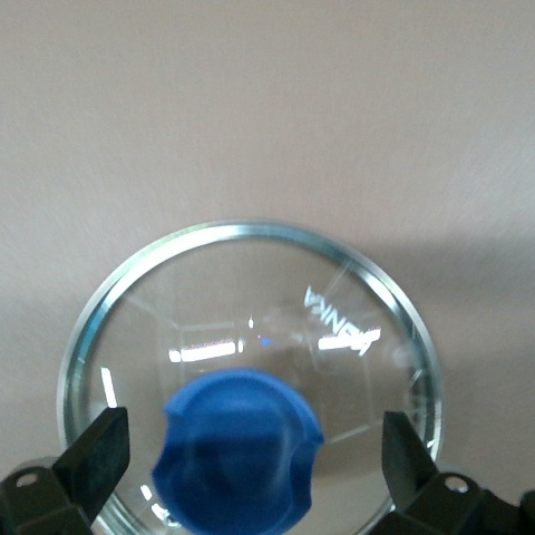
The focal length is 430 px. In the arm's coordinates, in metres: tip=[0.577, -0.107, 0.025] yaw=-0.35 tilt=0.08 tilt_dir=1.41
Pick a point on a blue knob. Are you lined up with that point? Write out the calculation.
Blue knob: at (241, 451)
Going straight down, the gripper lands at: (256, 435)
Gap right in the image ≈ -0.004 m
Gap up in the image ≈ 0.001 m
Image right, in the arm's axes = (cos(yaw), sin(yaw)) = (cos(-0.35), sin(-0.35)) = (0.939, -0.343)
Image up, in the arm's axes = (-sin(yaw), cos(yaw)) = (0.343, 0.939)
Move = gap right × image right + gap up × image up = -0.004 × (0.939, -0.343) + 0.001 × (0.343, 0.939) = (-0.003, 0.002) m
Goal = tip + move = (0.577, -0.107) + (-0.003, 0.002) = (0.574, -0.105) m
Length of the move = √((-0.003)² + 0.002²) = 0.004 m
Lined up (within 0.02 m)? 0.004 < 0.02, so yes
